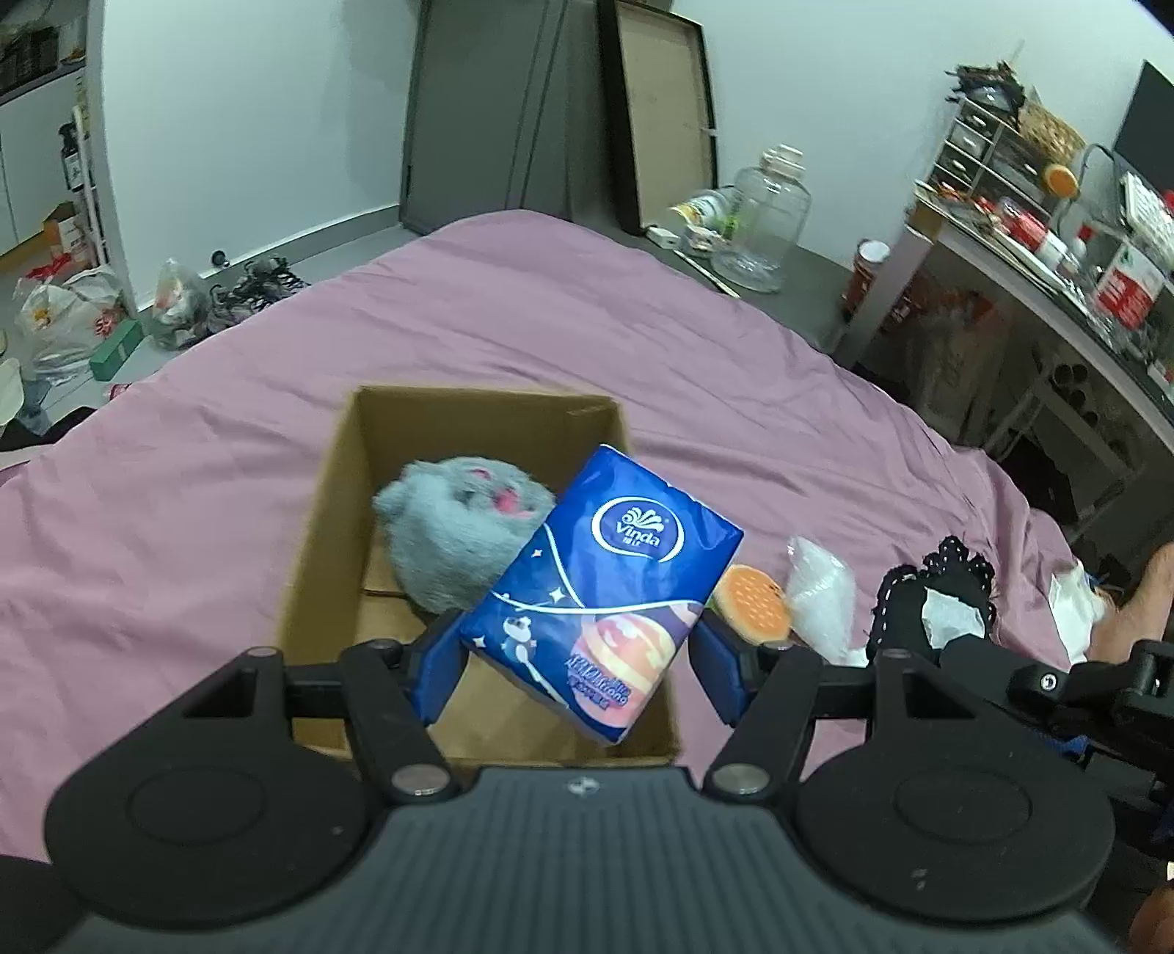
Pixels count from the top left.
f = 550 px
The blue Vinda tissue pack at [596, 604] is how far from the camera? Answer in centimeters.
approximately 13.5 centimeters
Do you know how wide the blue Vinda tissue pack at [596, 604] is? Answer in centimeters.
approximately 4.7 centimeters
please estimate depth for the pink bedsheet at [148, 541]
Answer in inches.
approximately 11.4 inches
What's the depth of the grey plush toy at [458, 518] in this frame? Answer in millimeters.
approximately 263 millimeters
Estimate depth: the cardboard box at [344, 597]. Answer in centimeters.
approximately 26.4 centimeters
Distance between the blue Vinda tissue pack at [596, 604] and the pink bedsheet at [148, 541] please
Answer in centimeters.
approximately 34.0 centimeters
